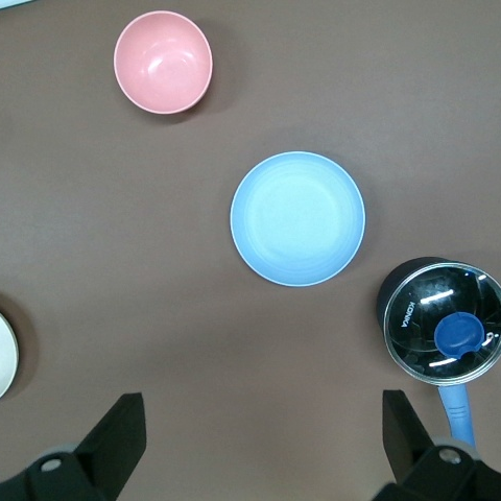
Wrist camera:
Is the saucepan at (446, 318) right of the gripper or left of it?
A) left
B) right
B
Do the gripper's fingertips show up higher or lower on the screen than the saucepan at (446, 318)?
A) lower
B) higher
A
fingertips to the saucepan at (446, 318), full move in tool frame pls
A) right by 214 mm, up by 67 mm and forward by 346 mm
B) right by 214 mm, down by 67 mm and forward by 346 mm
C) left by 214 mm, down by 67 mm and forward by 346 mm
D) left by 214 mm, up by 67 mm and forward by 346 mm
B
